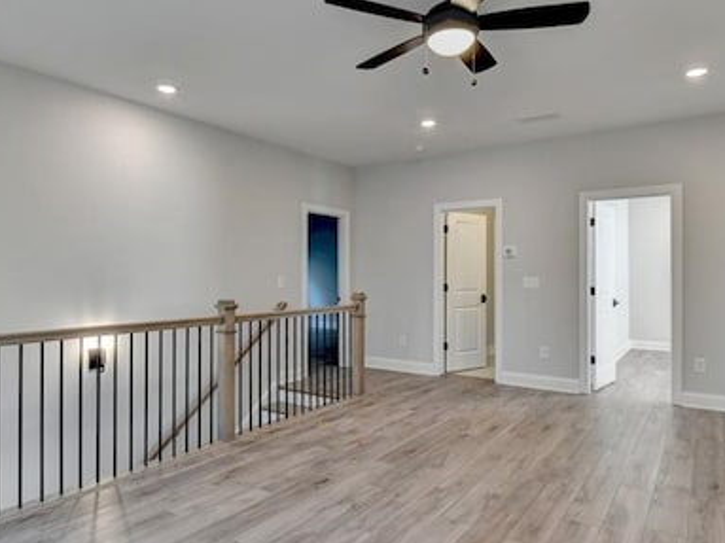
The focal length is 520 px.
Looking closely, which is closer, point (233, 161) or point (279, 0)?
point (279, 0)

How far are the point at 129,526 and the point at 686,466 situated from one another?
347 cm

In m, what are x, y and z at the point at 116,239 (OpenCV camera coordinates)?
(-2.12, -0.28, 4.40)

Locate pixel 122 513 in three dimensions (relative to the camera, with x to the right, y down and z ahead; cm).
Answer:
(-128, 128, 273)

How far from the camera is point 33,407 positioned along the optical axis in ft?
12.5

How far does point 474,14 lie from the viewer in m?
2.41

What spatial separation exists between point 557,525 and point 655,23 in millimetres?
2910

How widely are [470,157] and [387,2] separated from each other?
362 centimetres

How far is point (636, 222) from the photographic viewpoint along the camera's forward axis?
9121 millimetres

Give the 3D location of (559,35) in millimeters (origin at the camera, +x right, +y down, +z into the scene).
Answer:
(1219, -1476, 3307)

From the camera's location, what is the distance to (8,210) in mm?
3657

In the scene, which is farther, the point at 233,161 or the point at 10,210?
the point at 233,161

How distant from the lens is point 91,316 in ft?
13.8

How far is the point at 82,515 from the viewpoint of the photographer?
8.85 ft

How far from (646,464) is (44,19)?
4765mm

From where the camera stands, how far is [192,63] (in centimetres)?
369

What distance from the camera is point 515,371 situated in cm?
603

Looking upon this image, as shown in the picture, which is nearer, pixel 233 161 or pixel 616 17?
pixel 616 17

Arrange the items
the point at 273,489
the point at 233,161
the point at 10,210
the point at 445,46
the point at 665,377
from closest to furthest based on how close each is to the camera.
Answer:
1. the point at 445,46
2. the point at 273,489
3. the point at 10,210
4. the point at 233,161
5. the point at 665,377

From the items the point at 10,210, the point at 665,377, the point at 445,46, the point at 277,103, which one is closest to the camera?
the point at 445,46

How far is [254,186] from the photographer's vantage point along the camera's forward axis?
5.80 meters

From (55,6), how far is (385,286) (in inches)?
194

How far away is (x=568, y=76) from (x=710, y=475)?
9.53 feet
